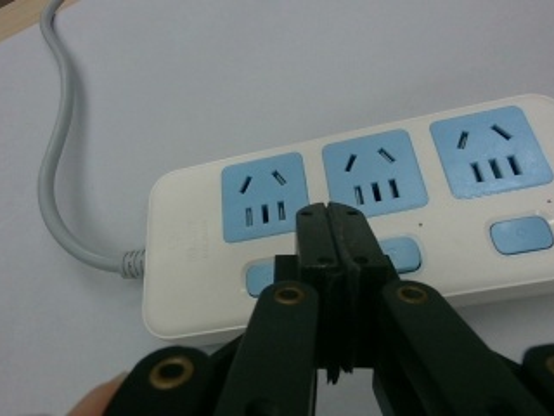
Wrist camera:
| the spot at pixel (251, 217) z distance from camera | 142 mm |
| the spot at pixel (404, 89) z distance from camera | 183 mm |
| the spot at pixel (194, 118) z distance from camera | 209 mm |
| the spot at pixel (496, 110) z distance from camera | 134 mm |
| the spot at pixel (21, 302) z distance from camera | 186 mm |
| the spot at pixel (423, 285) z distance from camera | 73 mm |
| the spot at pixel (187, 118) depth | 210 mm |
